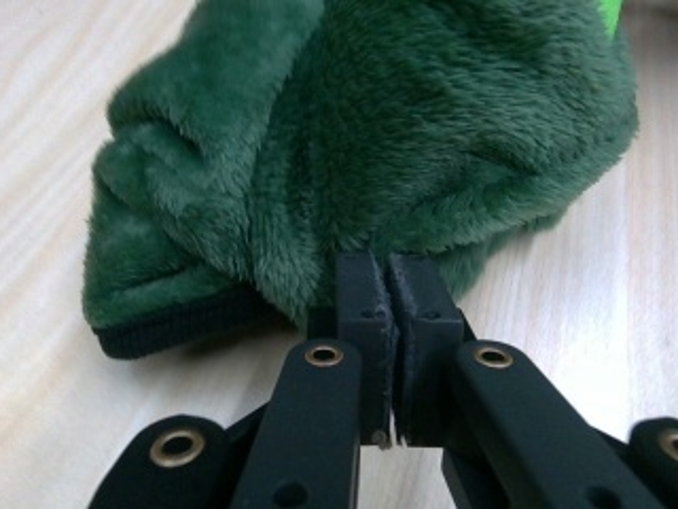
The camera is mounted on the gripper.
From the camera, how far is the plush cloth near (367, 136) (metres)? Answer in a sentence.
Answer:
The distance between the lens and the plush cloth near (367, 136) is 0.112 metres.
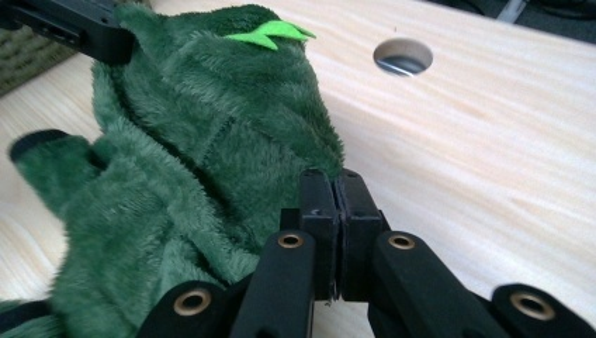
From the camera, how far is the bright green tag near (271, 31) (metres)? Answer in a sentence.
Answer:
The distance between the lens and the bright green tag near (271, 31) is 0.120 metres.
